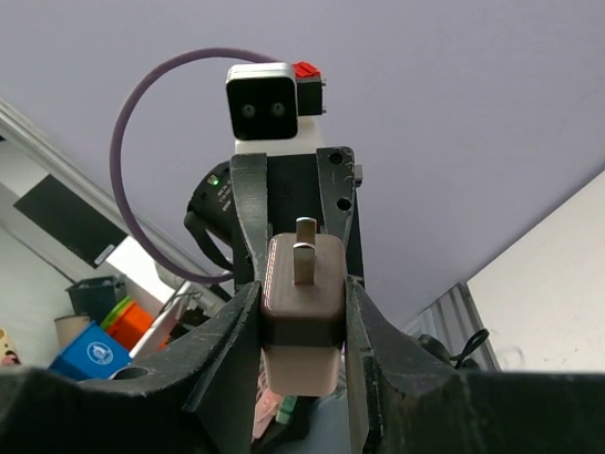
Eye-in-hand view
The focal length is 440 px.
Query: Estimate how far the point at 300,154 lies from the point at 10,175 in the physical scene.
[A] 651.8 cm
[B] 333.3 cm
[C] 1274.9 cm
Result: B
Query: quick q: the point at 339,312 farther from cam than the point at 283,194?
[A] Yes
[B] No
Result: B
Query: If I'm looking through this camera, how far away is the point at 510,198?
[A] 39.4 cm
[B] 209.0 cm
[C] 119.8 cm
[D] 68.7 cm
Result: D
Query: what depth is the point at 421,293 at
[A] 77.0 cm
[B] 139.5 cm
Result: A
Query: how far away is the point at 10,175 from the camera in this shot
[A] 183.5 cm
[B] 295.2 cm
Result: B
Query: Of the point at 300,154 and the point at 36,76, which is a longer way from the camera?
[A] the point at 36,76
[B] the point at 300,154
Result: A
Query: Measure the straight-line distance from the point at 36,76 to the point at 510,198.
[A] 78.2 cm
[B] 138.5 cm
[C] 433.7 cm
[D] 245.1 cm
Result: A
